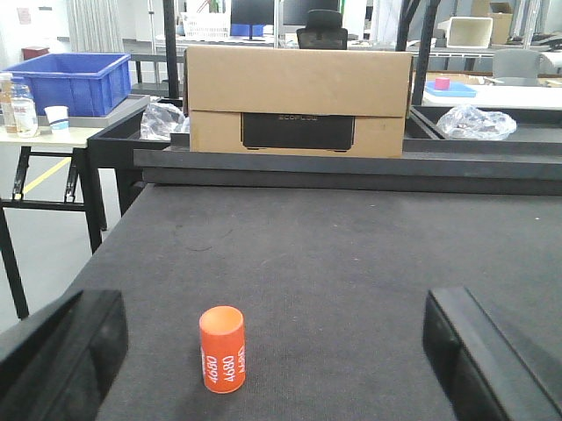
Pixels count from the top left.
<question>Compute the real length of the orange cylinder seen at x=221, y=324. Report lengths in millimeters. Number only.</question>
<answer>88</answer>
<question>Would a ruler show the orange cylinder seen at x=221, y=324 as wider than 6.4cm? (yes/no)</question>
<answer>No</answer>
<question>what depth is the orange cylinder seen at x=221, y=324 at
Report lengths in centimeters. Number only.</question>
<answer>44.4</answer>
